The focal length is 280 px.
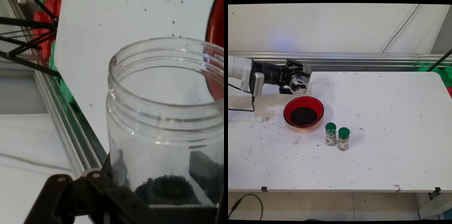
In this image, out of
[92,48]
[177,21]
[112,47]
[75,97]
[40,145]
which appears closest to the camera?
[177,21]

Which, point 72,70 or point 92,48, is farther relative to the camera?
point 72,70

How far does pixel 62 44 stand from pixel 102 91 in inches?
10.16

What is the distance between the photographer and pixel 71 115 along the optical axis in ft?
2.69

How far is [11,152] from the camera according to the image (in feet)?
2.45

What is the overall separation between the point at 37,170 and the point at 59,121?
0.505 feet

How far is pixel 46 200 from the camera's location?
0.12 m

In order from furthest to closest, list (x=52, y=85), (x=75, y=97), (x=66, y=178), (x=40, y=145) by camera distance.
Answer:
(x=52, y=85), (x=40, y=145), (x=75, y=97), (x=66, y=178)

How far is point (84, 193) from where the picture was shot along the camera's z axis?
0.441 feet

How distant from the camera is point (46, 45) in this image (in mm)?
1027

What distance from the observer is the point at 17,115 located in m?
0.88

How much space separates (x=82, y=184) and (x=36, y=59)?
1.00 metres

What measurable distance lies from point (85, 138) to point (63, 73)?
0.583ft

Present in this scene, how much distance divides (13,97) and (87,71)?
1.510 feet

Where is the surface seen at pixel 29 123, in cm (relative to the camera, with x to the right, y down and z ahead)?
(-25.3, 3.5, 86.3)

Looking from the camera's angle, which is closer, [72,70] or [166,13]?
[166,13]

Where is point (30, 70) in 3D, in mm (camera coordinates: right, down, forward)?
(-316, -160, 1085)

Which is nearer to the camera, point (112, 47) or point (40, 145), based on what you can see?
point (112, 47)

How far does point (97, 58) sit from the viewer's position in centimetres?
54.7

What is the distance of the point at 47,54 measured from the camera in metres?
1.02

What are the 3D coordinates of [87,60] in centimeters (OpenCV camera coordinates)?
(-5.1, -10.8, 58.7)

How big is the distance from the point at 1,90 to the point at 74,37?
17.39 inches

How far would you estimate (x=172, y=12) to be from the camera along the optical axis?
0.35 meters
